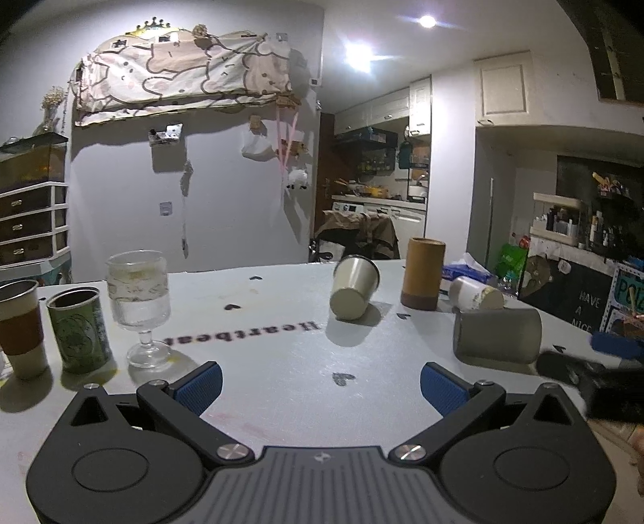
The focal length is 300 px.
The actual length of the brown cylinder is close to 12.2 centimeters.
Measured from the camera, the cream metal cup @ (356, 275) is 45.6 centimeters away.
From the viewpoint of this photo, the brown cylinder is 47.5 centimeters away.
